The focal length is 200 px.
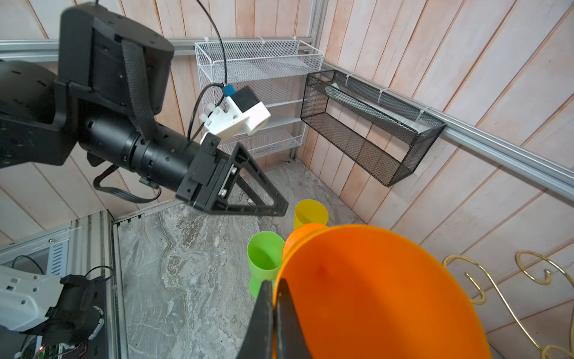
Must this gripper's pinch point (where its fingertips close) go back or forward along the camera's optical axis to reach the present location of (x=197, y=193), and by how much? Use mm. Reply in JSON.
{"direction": "forward", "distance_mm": 86}

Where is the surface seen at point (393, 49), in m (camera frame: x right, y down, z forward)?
(0.303, -0.299, 0.503)

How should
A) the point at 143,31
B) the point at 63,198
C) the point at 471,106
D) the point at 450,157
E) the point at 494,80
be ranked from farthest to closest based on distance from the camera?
the point at 63,198, the point at 450,157, the point at 471,106, the point at 494,80, the point at 143,31

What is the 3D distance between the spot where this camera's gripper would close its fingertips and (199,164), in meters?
0.12

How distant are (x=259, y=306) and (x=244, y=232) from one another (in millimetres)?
572

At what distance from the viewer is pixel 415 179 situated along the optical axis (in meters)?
0.55

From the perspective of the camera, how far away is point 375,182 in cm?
64.8

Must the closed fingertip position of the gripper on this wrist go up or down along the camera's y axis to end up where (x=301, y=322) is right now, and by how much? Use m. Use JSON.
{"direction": "down", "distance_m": 0.033}

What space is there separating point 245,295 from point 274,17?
0.72 metres

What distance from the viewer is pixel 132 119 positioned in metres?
0.18

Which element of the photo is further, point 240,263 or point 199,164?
point 240,263

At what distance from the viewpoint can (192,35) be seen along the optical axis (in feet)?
1.64

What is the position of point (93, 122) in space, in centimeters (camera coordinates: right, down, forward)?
(-16.2, -4.5, 18.0)

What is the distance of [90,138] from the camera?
18.2cm

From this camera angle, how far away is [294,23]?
24.35 inches

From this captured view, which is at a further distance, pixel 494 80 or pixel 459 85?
pixel 459 85

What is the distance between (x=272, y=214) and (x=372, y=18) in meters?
0.59

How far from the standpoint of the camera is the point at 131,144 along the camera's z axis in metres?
0.19

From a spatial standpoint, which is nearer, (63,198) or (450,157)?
(450,157)

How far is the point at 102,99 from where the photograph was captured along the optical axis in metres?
0.17

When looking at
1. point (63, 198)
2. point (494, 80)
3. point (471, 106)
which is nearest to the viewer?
point (494, 80)

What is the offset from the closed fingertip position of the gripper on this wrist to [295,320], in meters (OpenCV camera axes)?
(0.009, -0.004, -0.025)

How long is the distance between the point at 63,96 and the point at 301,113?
556mm

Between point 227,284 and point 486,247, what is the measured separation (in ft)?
2.02

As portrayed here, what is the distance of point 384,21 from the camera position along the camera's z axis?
0.50m

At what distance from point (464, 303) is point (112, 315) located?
2.036 ft

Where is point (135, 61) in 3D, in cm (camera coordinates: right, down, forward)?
(-10.4, -8.2, 15.2)
